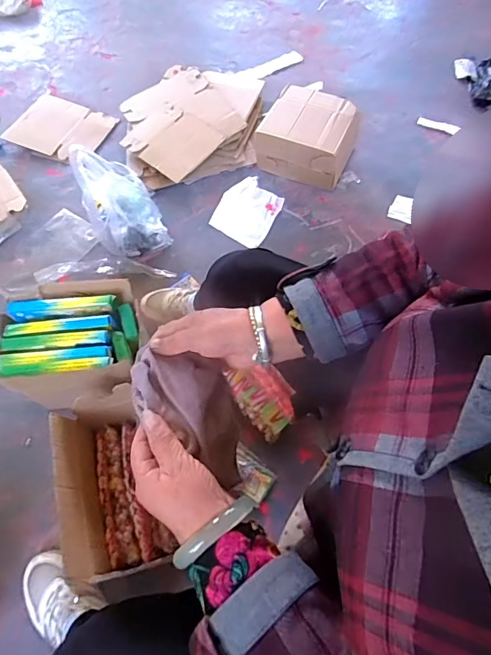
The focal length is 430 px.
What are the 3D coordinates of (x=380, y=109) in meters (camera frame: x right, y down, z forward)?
(0.440, -0.710, 1.293)

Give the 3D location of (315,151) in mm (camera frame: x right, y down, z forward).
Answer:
(185, -467, 1065)

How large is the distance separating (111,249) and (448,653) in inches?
39.57

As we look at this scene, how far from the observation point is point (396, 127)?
1270 mm

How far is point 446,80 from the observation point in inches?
54.56

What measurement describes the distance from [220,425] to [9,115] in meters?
1.540

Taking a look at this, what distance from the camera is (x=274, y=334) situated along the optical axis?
42.6cm

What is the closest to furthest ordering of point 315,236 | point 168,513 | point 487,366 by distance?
1. point 487,366
2. point 168,513
3. point 315,236

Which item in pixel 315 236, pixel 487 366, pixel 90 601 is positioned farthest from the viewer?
pixel 315 236

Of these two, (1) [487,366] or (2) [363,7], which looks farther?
(2) [363,7]

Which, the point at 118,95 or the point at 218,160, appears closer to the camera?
the point at 218,160

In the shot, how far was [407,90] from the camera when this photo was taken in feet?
4.428

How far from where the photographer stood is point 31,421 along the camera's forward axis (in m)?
0.900

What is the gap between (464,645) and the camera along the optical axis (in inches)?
8.48

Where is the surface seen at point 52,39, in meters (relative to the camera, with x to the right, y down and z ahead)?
(-0.823, -1.225, 1.624)

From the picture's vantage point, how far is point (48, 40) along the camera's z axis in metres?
1.622

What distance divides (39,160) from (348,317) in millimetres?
1249

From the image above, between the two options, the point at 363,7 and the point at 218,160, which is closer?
the point at 218,160

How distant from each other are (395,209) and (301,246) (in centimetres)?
28.5

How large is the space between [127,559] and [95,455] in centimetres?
17.2

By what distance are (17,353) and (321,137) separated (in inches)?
34.28

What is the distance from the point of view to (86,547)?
2.111 ft

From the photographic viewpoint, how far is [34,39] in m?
1.641
